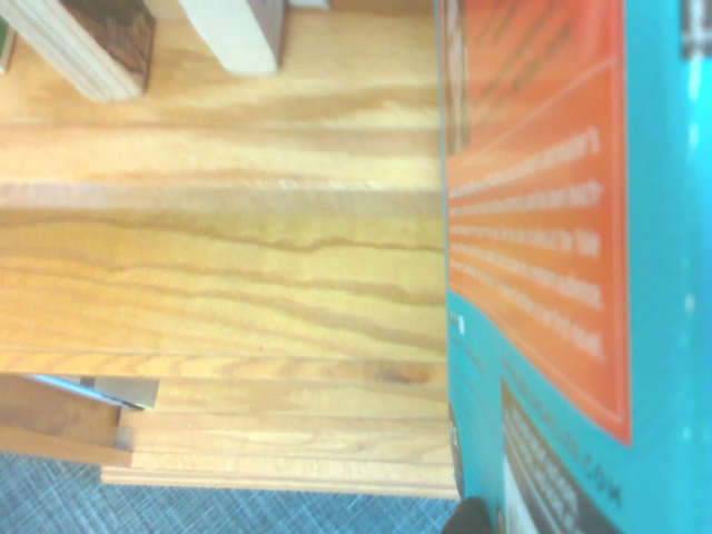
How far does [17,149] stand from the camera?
0.154 metres

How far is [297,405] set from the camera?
89.4 cm

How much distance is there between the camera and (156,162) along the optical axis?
0.151 metres

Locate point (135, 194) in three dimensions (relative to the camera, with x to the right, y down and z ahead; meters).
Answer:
(-0.051, -0.015, 0.154)

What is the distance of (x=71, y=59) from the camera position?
147mm

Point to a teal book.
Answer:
(556,279)

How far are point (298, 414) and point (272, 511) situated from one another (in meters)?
0.159

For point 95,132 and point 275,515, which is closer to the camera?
point 95,132

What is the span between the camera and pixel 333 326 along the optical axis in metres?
0.491

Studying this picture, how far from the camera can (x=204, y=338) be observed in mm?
509

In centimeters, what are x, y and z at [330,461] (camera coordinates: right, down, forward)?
(-3.5, 26.2, 88.3)

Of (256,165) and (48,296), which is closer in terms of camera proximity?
(256,165)

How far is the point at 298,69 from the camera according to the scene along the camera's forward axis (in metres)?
0.156

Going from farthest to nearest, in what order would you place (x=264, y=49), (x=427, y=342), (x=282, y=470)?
(x=282, y=470) → (x=427, y=342) → (x=264, y=49)

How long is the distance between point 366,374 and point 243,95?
361 mm

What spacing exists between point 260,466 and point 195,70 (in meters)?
0.796

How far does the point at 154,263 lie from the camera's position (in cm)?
53.5

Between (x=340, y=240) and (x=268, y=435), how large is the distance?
0.463m
